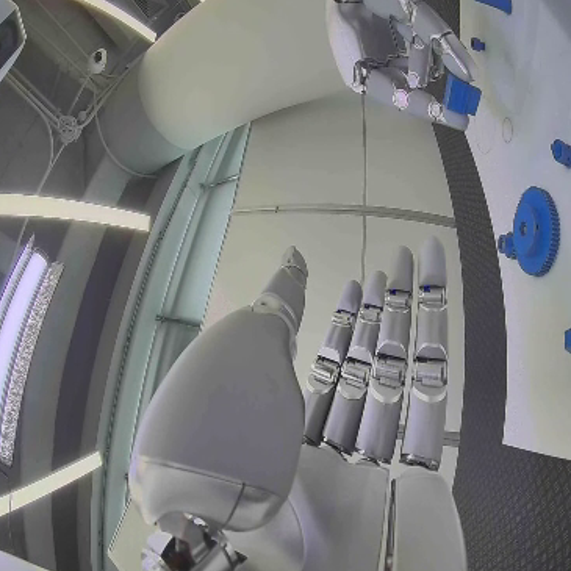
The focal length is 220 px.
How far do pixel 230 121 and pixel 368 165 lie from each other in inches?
41.04

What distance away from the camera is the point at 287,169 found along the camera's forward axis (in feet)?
4.38

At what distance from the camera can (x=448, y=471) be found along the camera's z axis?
58.9 cm

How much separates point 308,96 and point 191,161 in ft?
4.07

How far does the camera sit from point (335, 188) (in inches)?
45.81

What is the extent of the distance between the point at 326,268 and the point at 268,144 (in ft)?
3.13

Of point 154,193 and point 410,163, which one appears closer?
point 410,163

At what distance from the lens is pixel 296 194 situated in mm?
1246

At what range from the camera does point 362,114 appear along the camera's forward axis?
50.18 inches

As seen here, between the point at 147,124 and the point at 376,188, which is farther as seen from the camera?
the point at 147,124

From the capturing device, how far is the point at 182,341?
1.65m

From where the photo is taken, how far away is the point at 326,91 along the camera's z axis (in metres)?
1.27

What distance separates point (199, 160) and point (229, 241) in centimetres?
121.7

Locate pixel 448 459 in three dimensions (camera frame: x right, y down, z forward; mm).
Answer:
(690, 544, 599)

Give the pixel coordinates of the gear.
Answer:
[534,230]

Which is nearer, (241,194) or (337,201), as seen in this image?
(337,201)

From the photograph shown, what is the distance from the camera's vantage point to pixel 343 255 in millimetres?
1031

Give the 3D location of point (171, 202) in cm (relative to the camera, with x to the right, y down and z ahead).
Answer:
(-103.2, -63.7, 174.1)
